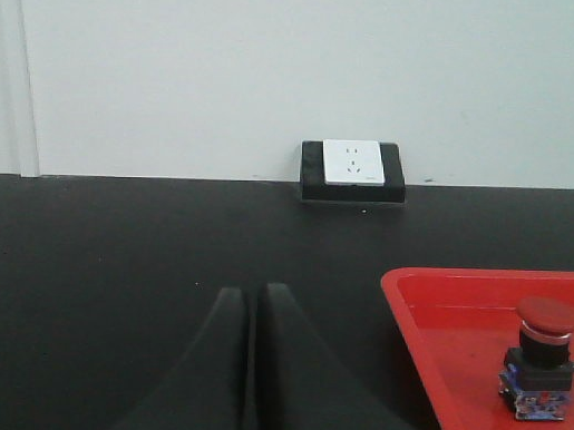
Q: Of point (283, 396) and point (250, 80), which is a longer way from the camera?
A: point (250, 80)
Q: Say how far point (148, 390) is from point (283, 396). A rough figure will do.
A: 14 inches
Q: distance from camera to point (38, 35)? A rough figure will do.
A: 31 inches
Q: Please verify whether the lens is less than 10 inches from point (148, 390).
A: no
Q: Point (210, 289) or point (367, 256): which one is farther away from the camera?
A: point (367, 256)
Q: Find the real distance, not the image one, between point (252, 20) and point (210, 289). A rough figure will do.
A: 17 inches
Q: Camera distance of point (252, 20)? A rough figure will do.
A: 31 inches
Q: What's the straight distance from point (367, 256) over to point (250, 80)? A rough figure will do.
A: 14 inches
